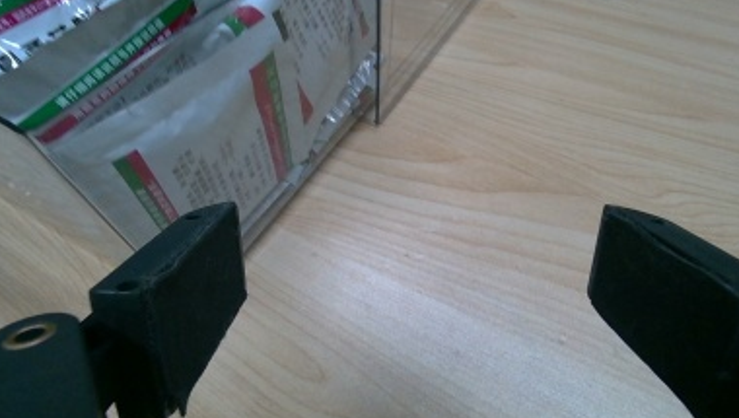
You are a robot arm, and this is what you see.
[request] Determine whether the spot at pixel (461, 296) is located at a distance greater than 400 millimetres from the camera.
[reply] no
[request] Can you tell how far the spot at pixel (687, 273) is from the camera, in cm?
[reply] Roughly 6.8 centimetres from the viewpoint.
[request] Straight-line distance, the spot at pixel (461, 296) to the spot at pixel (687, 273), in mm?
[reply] Close to 110 millimetres.
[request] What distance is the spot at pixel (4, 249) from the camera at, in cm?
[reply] 19.1 centimetres.
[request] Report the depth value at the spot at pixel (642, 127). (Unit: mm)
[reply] The depth is 236 millimetres.
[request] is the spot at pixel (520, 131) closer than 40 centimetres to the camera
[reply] yes
